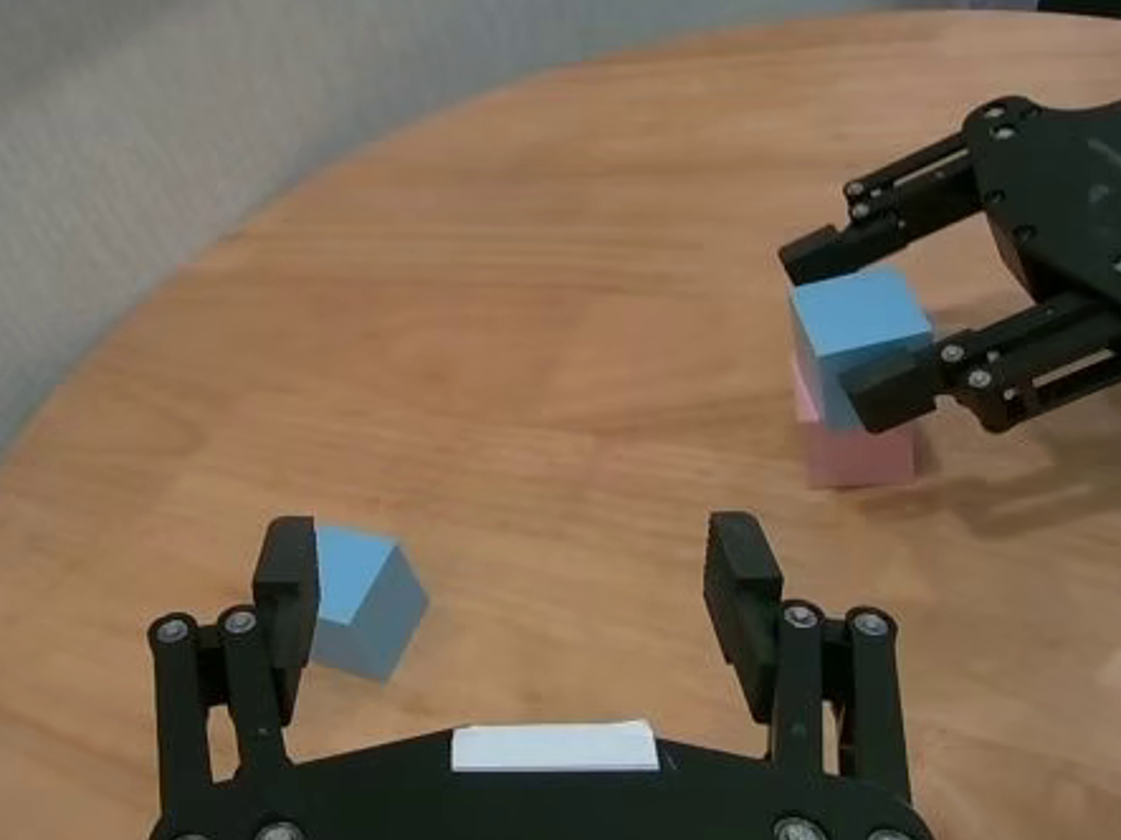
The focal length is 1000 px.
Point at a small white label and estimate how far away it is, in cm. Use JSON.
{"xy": [552, 745], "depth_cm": 11.4}
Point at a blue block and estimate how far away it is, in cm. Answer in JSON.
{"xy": [373, 603], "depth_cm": 28.4}
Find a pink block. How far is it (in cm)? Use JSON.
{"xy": [846, 459], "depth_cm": 28.6}
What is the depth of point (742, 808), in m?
0.105
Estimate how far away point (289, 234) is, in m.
0.525
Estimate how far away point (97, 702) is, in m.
0.318
